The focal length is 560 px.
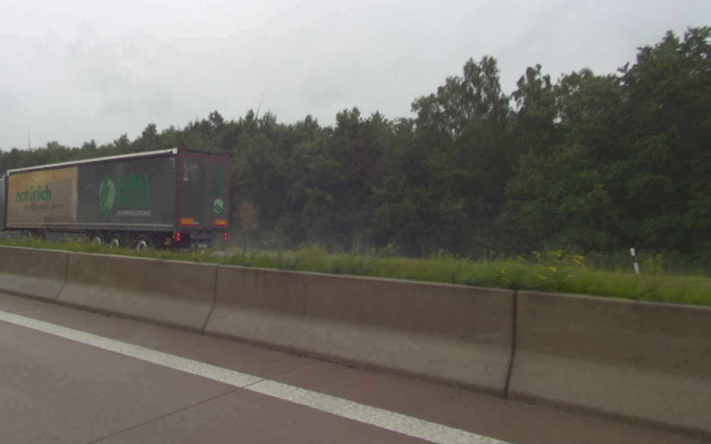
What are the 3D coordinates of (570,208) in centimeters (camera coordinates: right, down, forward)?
(1504, -97, 4204)

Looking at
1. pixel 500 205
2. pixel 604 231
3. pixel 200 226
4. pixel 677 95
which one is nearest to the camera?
pixel 200 226

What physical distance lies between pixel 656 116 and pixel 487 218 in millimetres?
17915

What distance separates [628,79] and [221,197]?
3528cm

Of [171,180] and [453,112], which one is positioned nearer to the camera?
[171,180]

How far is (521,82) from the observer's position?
197 ft

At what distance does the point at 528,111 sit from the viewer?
57577mm

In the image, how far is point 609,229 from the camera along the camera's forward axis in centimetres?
4303

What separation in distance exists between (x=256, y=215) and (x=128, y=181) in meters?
5.48

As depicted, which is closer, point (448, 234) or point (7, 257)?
point (7, 257)

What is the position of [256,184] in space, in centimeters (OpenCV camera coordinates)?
(-352, -131, 1945)

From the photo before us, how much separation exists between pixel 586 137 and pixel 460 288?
43.2m

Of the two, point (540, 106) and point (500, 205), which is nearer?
point (540, 106)

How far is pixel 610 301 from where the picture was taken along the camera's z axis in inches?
173

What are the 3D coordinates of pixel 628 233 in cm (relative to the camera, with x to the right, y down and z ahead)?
(1897, 74, 4240)

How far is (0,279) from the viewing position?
9544 mm

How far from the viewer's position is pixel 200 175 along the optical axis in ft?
58.7

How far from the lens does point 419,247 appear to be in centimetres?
5435

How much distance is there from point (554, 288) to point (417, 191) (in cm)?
4833

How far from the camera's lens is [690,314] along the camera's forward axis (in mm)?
4109

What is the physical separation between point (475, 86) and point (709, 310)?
183 ft

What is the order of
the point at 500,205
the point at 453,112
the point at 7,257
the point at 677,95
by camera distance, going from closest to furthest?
1. the point at 7,257
2. the point at 677,95
3. the point at 453,112
4. the point at 500,205

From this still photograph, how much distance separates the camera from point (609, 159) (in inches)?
1840
